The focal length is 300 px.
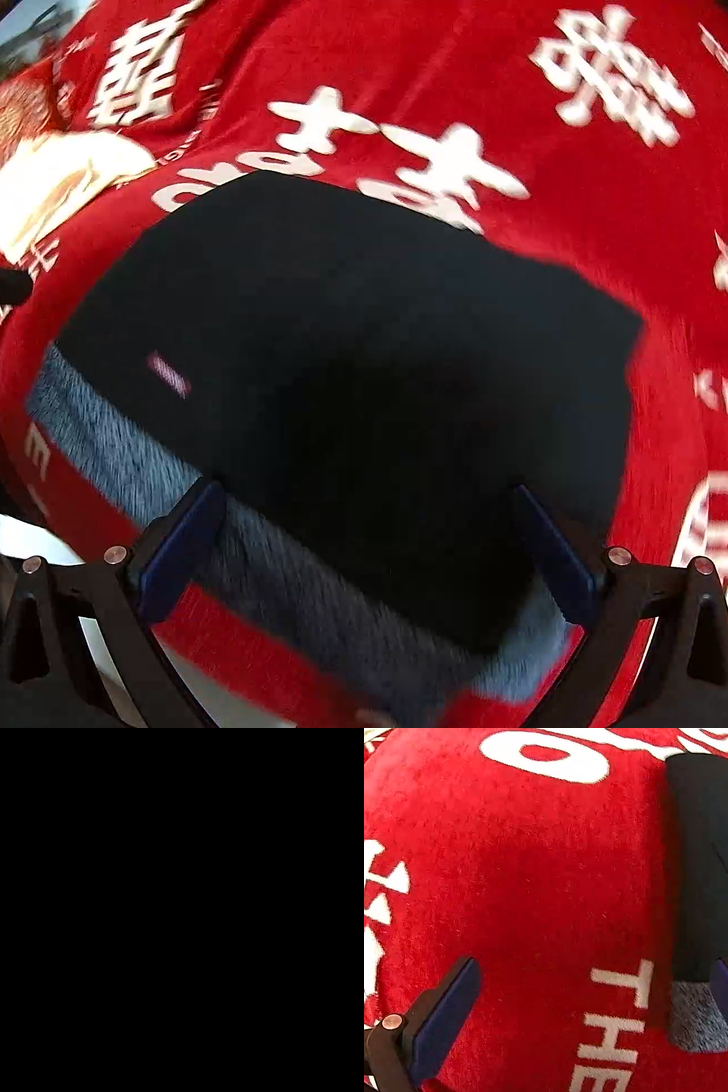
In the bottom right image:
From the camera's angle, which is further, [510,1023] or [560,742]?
[560,742]

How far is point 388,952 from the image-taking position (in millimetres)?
180

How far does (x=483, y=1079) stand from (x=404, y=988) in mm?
78

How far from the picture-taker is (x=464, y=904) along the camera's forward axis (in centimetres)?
18.7

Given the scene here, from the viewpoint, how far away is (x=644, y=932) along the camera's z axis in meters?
0.185

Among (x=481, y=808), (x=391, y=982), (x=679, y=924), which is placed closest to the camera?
(x=679, y=924)

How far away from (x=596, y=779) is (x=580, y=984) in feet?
0.531

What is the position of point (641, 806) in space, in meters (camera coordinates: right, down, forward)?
(0.075, -0.082, 0.216)

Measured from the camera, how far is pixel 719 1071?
0.558 ft

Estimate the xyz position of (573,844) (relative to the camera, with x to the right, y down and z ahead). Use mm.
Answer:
(19, -45, 202)

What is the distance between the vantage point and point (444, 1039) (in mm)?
87

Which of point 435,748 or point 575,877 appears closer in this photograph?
point 575,877

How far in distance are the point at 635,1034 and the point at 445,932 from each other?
5.37 inches

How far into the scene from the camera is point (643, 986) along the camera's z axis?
17.7cm

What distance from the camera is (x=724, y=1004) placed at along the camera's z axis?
0.090 m

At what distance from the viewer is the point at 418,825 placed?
20.6cm

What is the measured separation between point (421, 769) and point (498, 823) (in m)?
0.105

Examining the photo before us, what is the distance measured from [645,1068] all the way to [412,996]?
0.159 m

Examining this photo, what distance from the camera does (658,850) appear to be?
7.98 inches

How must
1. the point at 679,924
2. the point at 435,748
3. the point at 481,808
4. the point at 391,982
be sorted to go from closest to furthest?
the point at 679,924, the point at 391,982, the point at 481,808, the point at 435,748

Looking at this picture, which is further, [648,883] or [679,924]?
[648,883]

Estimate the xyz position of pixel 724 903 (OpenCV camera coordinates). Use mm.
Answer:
(97, -2, 141)

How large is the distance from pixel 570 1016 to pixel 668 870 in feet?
0.398
